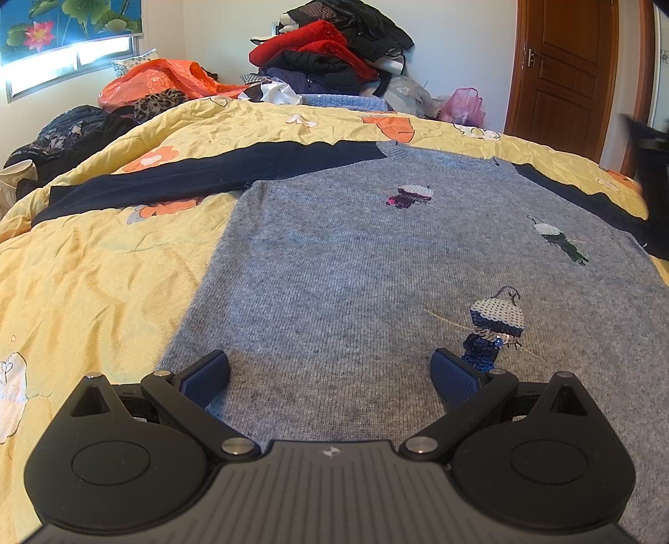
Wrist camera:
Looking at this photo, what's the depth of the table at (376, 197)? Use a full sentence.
No table in view, so I can't say.
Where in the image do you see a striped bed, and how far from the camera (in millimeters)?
The camera can't see the striped bed from here.
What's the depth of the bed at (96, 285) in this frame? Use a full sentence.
Relative to the camera, the bed at (96, 285) sits at a depth of 178 millimeters.
